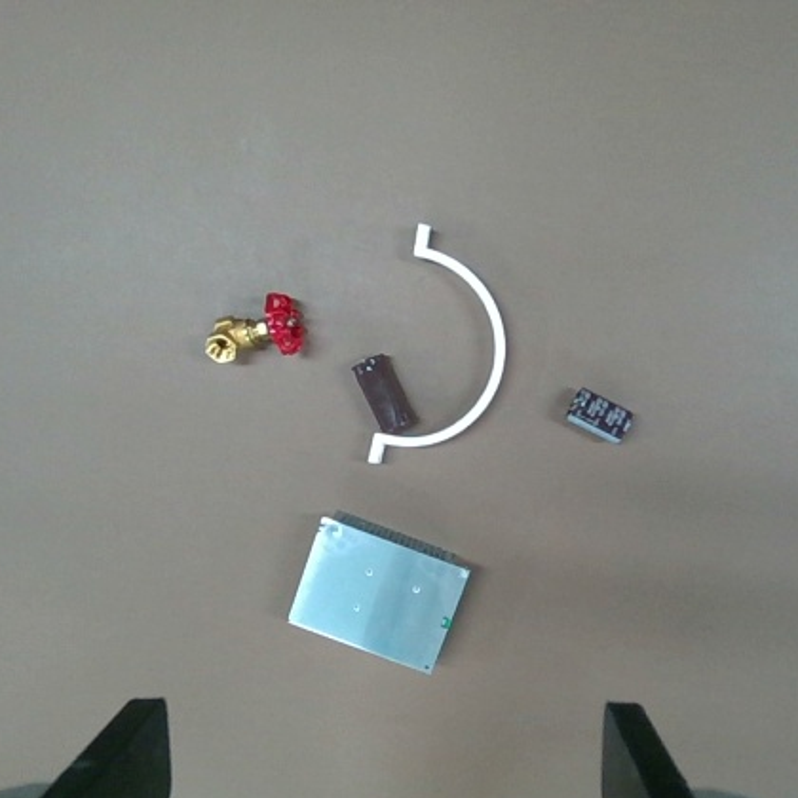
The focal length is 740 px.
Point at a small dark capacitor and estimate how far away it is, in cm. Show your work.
Pixel: (384, 394)
Endpoints: (367, 358), (402, 429)
Apparent size = sqrt((402 - 367)^2 + (429 - 358)^2) = 79 px
Physical size: about 6.6 cm
Depth = focal length * physical size / apparent size = 740 * 6.6 / 79 = 61.8 cm
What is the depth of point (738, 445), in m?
0.620
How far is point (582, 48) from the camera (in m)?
0.581
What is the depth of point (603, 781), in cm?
15.2
